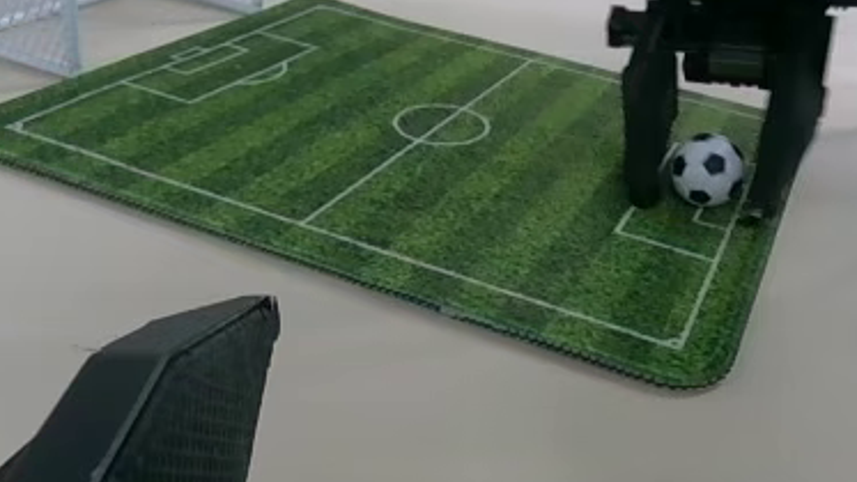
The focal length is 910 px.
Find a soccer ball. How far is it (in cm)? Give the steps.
Pixel: (706, 168)
Edges: (672, 169), (743, 169)
Size in pixels = 743 - 672 = 71 px
Real size ≈ 2.2 cm
Distance from the camera = focal length * real size / size in pixels = 910 * 2.2 / 71 = 28.2 cm
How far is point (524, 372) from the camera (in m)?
0.208
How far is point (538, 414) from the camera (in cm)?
19.7
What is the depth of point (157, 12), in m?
0.381
